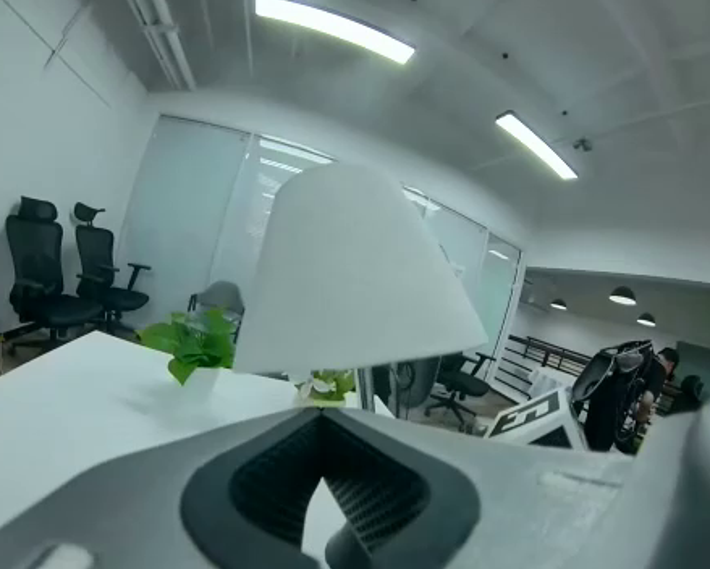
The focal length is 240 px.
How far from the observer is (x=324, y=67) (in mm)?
2153

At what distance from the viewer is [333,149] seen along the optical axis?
7.929ft

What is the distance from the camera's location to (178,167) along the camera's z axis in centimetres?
190.0

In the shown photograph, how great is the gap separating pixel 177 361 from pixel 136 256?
2366 mm

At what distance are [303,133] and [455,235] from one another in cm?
216.4

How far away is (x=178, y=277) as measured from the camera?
200.2 centimetres

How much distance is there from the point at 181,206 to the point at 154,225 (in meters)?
0.34

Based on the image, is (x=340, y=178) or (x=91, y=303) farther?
(x=91, y=303)

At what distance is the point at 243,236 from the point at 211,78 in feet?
6.05

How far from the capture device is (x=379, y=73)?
7.204 ft

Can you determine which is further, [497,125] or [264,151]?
[497,125]

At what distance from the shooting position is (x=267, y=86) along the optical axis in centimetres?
209.3

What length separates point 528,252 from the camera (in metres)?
3.62

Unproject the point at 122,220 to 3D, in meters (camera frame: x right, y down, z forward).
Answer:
(-2.274, -0.655, 1.729)

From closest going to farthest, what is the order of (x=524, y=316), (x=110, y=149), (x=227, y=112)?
(x=110, y=149), (x=227, y=112), (x=524, y=316)

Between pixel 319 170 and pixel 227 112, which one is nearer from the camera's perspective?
pixel 319 170

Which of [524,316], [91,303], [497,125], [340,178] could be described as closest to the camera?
[340,178]

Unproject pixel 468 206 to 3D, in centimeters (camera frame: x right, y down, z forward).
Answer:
(150.7, -102.3, 307.7)

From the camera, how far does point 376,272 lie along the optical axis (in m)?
0.14

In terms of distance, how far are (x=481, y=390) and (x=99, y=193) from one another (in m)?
4.00

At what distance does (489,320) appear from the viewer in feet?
11.28

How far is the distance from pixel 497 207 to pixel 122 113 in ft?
15.07

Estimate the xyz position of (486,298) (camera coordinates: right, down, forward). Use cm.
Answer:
(187.1, 19.2, 335.8)
